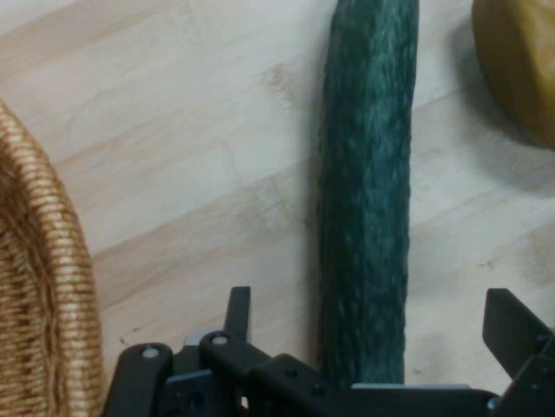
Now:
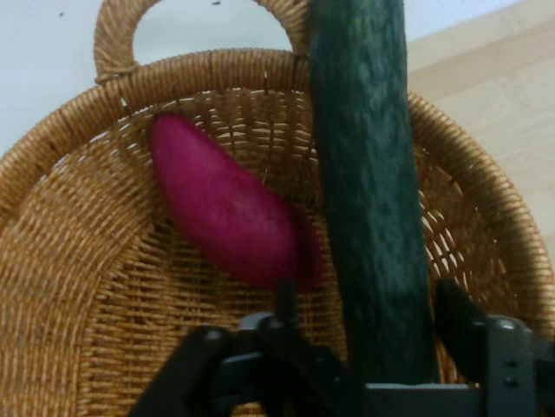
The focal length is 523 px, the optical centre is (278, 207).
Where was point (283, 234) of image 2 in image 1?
out of view
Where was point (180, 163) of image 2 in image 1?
out of view
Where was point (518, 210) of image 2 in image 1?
[44, 209]
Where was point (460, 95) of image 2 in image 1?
[123, 31]
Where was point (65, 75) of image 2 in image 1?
out of view
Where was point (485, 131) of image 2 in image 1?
[149, 78]
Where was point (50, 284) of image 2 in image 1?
out of view
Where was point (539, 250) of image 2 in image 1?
[62, 260]
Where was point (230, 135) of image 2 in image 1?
out of view
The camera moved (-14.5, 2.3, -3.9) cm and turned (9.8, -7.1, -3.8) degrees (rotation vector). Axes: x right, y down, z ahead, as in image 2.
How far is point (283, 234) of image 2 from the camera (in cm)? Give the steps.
Match in image 1: out of view, so can't triangulate
Depth ≈ 24.7 cm
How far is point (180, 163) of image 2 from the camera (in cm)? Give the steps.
Match in image 1: out of view, so can't triangulate
Depth ≈ 25.4 cm
